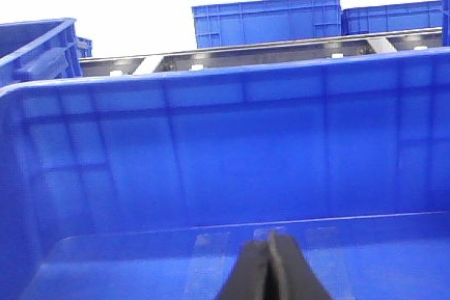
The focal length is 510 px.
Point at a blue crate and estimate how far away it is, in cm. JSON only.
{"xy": [309, 17], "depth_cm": 147.3}
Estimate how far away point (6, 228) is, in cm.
42.2
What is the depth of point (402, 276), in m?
0.421
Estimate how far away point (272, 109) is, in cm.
45.1
